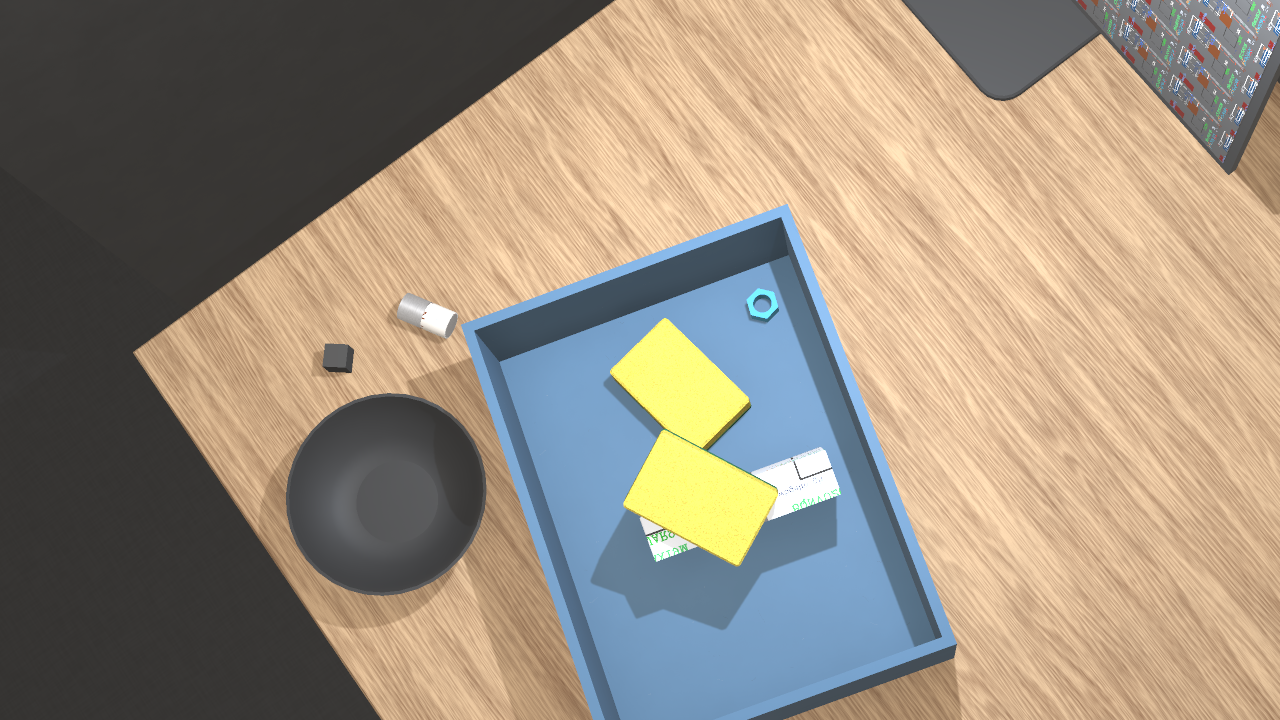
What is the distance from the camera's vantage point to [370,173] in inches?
103.43

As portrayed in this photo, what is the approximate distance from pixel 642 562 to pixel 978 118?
0.509 meters

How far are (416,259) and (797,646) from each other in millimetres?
504

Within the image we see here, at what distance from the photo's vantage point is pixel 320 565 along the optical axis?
1.876m

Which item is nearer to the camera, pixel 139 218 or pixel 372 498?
pixel 372 498

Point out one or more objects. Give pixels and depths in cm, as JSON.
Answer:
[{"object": "battery", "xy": [427, 315], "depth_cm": 193.5}, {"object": "nut", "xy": [758, 296], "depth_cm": 191.4}]

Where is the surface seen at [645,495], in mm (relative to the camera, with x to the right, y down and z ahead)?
(5, 114, 1777)

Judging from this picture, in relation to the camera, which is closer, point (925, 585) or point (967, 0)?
point (925, 585)

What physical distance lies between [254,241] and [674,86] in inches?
30.99

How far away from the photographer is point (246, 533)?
114.78 inches

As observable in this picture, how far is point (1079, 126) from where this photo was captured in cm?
192.7

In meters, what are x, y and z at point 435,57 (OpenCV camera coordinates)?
(-0.239, -0.353, 2.477)

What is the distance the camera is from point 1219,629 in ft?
5.936

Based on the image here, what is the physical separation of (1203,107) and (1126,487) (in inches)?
13.46

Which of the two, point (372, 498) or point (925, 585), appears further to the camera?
point (372, 498)

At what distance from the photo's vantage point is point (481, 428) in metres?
1.931

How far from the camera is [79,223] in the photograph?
2276 millimetres

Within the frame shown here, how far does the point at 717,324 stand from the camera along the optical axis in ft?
6.310
